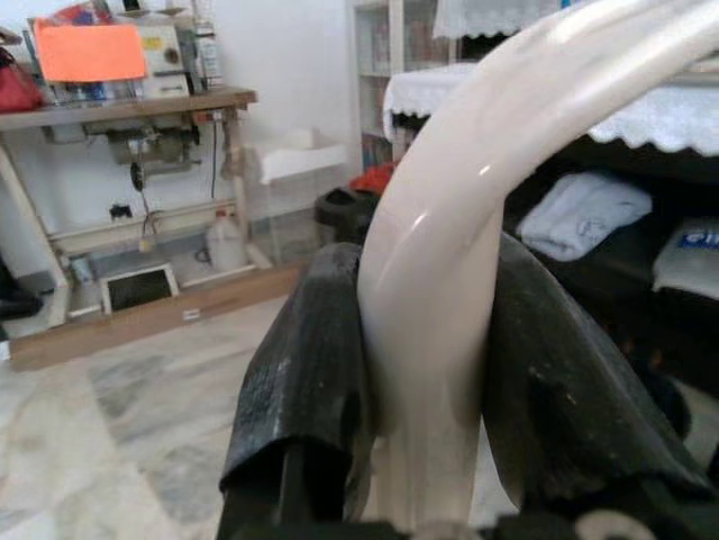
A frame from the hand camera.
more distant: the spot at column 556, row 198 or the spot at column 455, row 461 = The spot at column 556, row 198.
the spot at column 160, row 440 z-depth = 1.055 m.
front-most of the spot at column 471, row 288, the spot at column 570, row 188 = The spot at column 471, row 288.
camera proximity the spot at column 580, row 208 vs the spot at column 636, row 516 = The spot at column 636, row 516.
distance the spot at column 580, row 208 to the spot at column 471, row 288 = 0.926 m.
